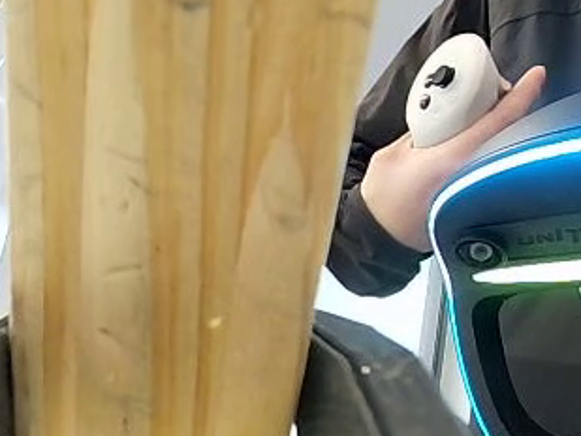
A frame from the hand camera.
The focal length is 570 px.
| the surface at [126, 404] camera depth | 71 millimeters. |
| the surface at [580, 183] camera depth | 187 millimeters. |
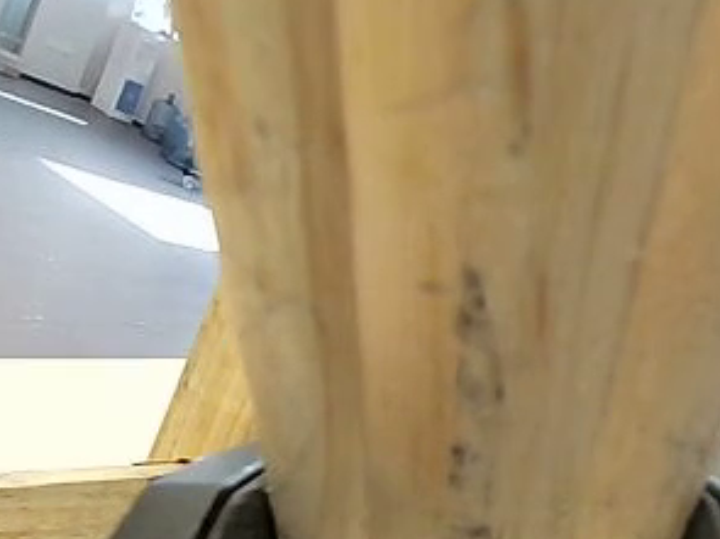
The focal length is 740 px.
| the surface at [540, 498] camera depth | 63 millimeters. |
| the surface at [320, 535] camera depth | 72 millimeters. |
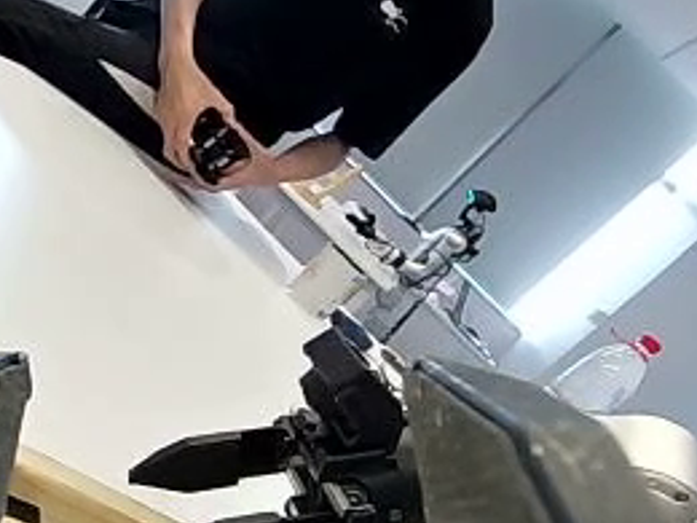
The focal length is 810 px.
| the surface at [25, 331] camera depth | 449 millimeters. |
| the surface at [9, 103] camera depth | 813 millimeters. |
